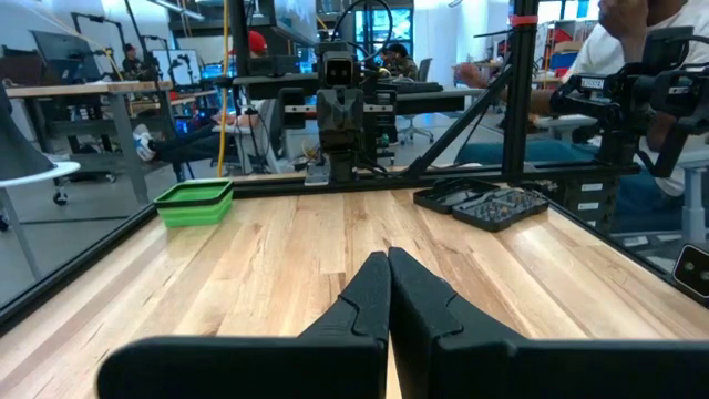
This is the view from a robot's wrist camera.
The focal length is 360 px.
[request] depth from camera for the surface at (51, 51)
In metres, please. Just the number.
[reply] 2.81
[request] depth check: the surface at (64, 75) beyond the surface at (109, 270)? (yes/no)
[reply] Yes.
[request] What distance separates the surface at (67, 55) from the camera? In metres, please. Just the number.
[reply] 2.90
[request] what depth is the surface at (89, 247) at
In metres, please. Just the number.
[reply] 0.54
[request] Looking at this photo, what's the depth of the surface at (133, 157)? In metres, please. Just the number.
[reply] 2.50
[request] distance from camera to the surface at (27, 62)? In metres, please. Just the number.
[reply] 2.52
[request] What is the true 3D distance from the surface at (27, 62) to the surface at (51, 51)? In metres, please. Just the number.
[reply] 0.37
